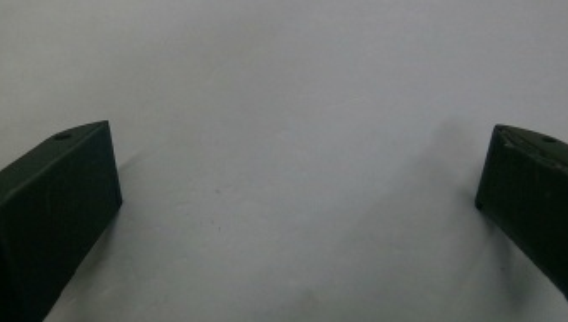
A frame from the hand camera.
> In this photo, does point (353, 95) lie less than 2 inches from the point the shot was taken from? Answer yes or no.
no
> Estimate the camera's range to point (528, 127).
Close to 4.3 inches.
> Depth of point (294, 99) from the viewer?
It's about 4.3 inches away.
